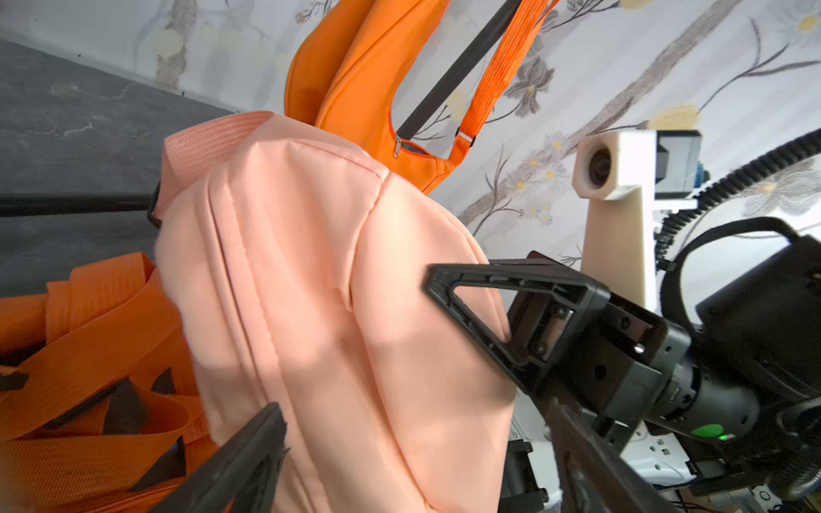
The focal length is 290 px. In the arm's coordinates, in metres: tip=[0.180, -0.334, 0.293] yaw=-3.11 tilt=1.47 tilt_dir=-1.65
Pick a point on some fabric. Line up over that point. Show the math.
Fabric: pixel (300, 241)
Where the gripper would land: (310, 473)
Gap right in the image ≈ -0.055 m
Gap up in the image ≈ 0.063 m
Image right, in the arm's axes = (cos(yaw), sin(yaw)) = (cos(-3.11), sin(-3.11)) = (-1.000, -0.032)
Image up, in the arm's axes = (-sin(yaw), cos(yaw)) = (0.032, -1.000)
Move = gap right × image right + gap up × image up = -0.055 × (-1.000, -0.032) + 0.063 × (0.032, -1.000) = (0.057, -0.061) m
Target = tip + move = (0.180, -0.334) + (0.057, -0.061) = (0.237, -0.395) m
Length of the move = √(0.057² + (-0.061)²) = 0.083 m
Lined up before moving (within 0.02 m)? 0.083 ≥ 0.02, so no
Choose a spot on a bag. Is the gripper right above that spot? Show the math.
Bag: pixel (104, 401)
Where the gripper would land: (310, 473)
Gap right in the image ≈ -0.084 m
Gap up in the image ≈ 0.062 m
Image right, in the arm's axes = (cos(yaw), sin(yaw)) = (cos(-3.11), sin(-3.11)) = (-1.000, -0.032)
Image up, in the arm's axes = (-sin(yaw), cos(yaw)) = (0.032, -1.000)
Move = gap right × image right + gap up × image up = -0.084 × (-1.000, -0.032) + 0.062 × (0.032, -1.000) = (0.086, -0.059) m
Target = tip + move = (0.180, -0.334) + (0.086, -0.059) = (0.266, -0.393) m
Length of the move = √(0.086² + (-0.059)²) = 0.104 m
Lined up (within 0.02 m)? 0.104 ≥ 0.02, so no
